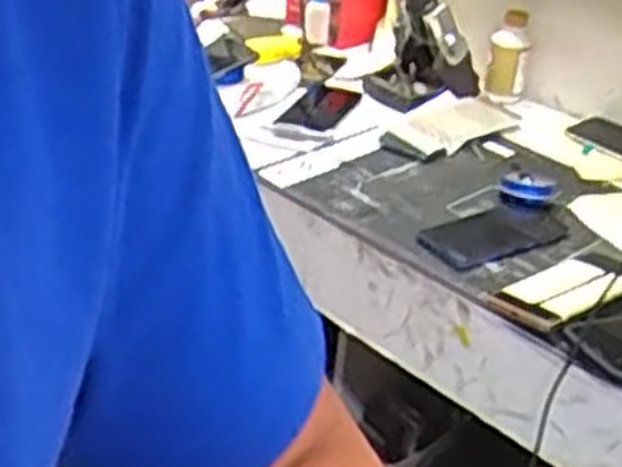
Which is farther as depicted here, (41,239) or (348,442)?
(348,442)

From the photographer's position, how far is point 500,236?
40.89 inches

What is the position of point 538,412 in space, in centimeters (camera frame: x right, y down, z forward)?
(20.0, 15.8, 93.3)

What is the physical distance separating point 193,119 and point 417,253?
2.531ft

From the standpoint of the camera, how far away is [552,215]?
3.594 ft

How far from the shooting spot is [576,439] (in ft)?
3.064

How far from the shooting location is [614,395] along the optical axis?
0.893 meters

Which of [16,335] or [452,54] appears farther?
[452,54]

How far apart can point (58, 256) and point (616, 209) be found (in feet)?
3.421

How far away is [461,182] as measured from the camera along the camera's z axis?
113.8 centimetres

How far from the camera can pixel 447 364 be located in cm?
100.6

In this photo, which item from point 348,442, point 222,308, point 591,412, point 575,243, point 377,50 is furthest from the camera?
point 377,50

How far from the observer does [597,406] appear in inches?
35.69

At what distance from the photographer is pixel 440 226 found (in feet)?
3.490

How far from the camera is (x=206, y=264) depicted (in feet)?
0.908

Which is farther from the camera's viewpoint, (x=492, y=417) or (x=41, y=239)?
(x=492, y=417)

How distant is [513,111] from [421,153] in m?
0.182

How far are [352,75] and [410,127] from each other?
0.164 m

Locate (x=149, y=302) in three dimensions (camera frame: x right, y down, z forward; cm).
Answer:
(-4.1, 1.8, 26.2)

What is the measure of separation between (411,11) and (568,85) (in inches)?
8.85

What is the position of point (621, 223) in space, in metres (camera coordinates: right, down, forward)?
(0.343, -0.011, 1.173)

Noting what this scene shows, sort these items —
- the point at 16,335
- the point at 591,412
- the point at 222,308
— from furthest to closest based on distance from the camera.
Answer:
the point at 591,412 → the point at 222,308 → the point at 16,335

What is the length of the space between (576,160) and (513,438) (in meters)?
0.373
